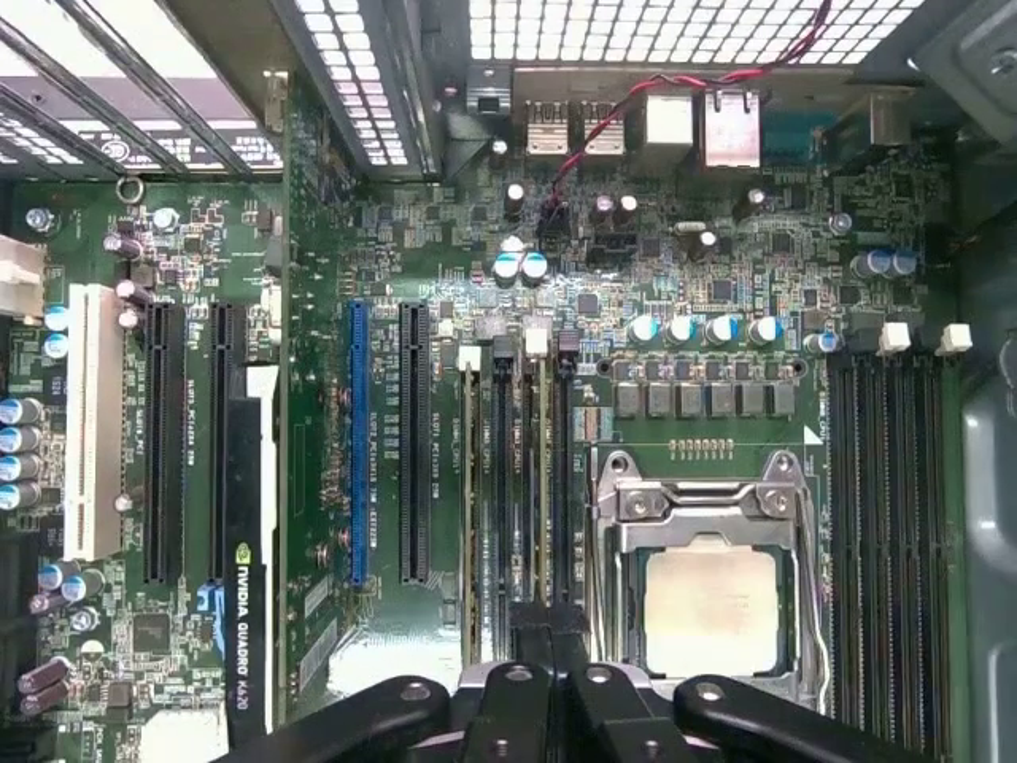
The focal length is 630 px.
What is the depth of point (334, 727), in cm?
9.5
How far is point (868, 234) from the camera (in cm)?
21.7
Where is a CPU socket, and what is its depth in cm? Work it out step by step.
Pixel: (707, 604)
Edge pixels: (595, 578), (817, 578)
Size in the image = 817 - 595 = 222 px
Physical size ≈ 7.3 cm
Distance = focal length * physical size / size in the image = 630 * 7.3 / 222 = 20.7 cm
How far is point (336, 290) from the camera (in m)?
0.178
